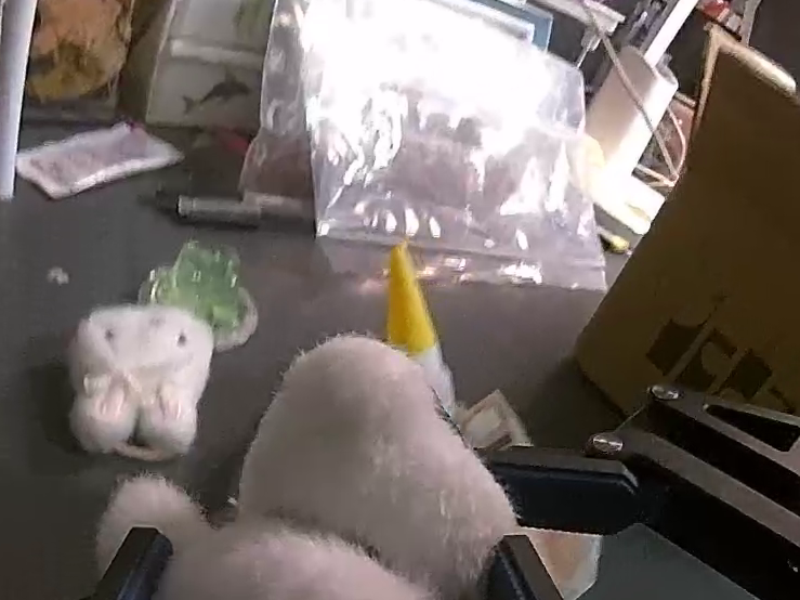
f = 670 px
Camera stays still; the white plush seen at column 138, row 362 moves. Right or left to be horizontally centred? right
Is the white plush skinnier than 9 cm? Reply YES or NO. YES
